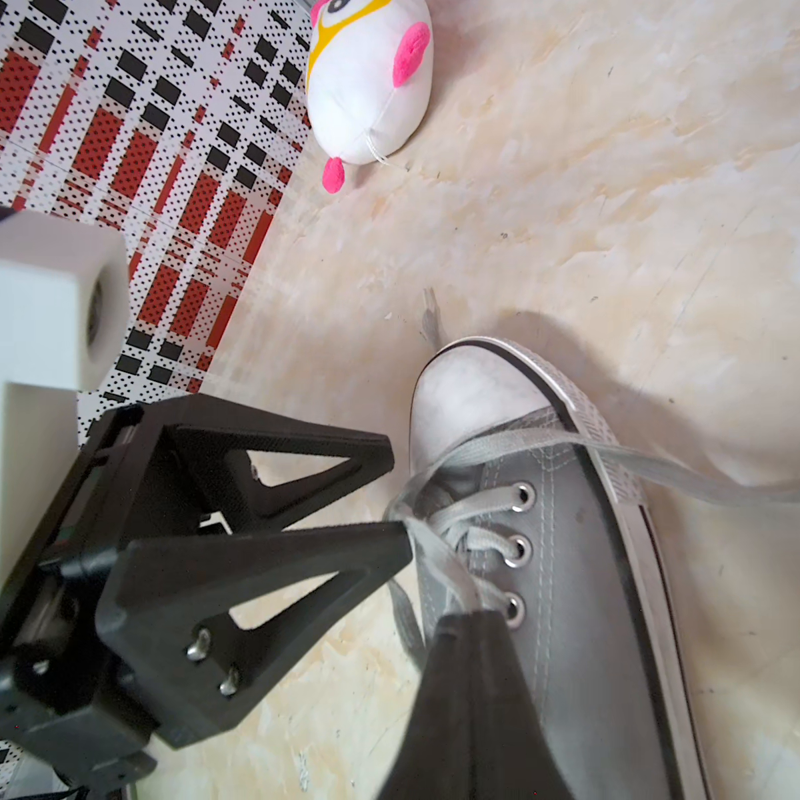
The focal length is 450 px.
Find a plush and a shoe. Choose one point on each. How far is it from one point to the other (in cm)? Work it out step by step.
Plush: at (371, 37), depth ≈ 30.2 cm
Shoe: at (535, 518), depth ≈ 14.4 cm
Gap across the image ≈ 27.5 cm
Depth gap = 30.2 - 14.4 = 15.8 cm
Total distance = sqrt(gap across the image^2 + depth gap^2) = sqrt(27.5^2 + 15.8^2) = 31.7 cm
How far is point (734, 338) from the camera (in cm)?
15.7
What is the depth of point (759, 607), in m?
0.13
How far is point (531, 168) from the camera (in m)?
0.26
